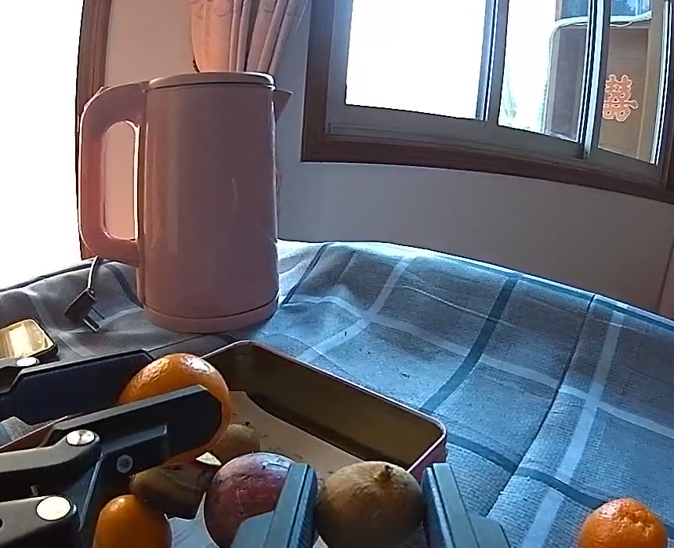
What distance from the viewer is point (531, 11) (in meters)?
1.424

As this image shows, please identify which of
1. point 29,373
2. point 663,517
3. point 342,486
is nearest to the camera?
point 342,486

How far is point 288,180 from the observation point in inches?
46.84

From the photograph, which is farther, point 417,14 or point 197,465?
point 417,14

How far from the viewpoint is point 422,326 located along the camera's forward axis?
16.15 inches

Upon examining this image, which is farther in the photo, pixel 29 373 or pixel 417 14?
pixel 417 14

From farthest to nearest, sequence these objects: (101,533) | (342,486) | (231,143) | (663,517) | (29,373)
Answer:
(231,143) → (663,517) → (101,533) → (29,373) → (342,486)

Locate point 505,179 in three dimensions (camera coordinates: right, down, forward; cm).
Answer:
(53.1, -31.4, 145.8)

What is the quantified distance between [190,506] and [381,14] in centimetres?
136.9

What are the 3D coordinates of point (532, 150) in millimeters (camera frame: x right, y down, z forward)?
(665, -451, 1543)

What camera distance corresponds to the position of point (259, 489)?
175 millimetres

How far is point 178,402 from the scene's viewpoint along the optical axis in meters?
0.127

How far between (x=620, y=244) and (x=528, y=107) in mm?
734

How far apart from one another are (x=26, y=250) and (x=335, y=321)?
96.8cm

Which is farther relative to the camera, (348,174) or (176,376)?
(348,174)

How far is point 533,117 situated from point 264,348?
1.602 metres

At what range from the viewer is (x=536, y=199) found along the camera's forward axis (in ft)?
5.038

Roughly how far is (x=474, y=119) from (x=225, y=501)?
1449mm

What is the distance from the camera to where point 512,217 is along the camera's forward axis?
1512 millimetres

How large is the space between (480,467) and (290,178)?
102.0cm

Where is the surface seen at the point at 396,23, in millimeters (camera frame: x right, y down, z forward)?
(159, -742, 1267)

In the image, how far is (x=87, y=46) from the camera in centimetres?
91.1

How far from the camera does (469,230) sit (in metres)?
1.457
